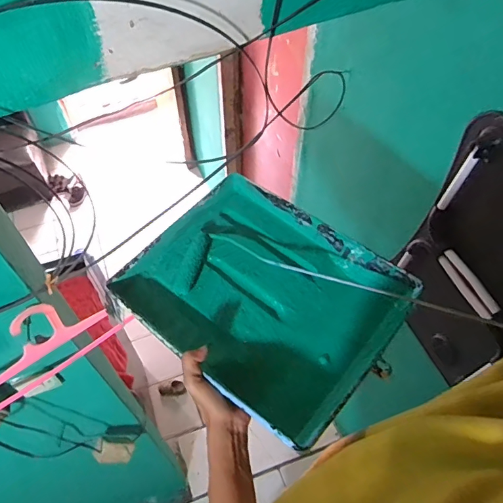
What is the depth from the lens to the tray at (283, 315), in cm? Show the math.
Edges: (172, 224), (365, 377)
Real size across the view ≈ 35.8 cm
Size in the image = √((365 - 172)² + (377 - 224)²) = 246 px
Focal length ≈ 420 px
Distance from the camera = focal length · real size / size in the image = 420 · 35.8 / 246 = 61.1 cm
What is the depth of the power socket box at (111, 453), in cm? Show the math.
Edges: (93, 451), (132, 455)
Real size across the view ≈ 10.7 cm
Size in the image = √((132 - 93)² + (455 - 451)²) = 39 px
Distance from the camera = focal length · real size / size in the image = 420 · 10.7 / 39 = 115.2 cm
